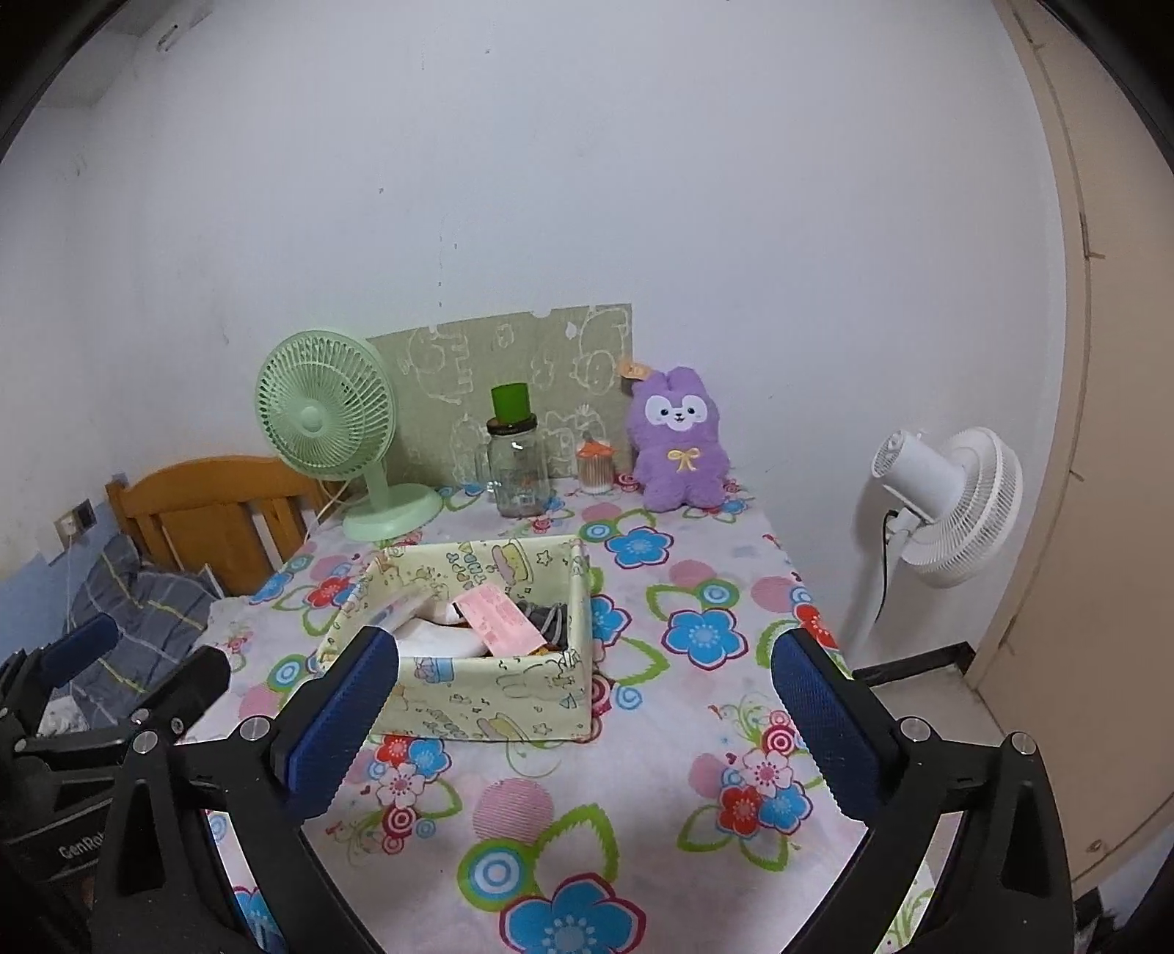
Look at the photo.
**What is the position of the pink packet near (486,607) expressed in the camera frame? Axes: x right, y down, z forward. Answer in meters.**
(-0.079, 0.085, 0.356)

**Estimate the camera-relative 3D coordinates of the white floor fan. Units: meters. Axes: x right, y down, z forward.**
(0.601, -0.018, 0.537)

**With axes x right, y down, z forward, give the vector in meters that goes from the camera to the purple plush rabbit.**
(0.135, -0.051, 0.606)

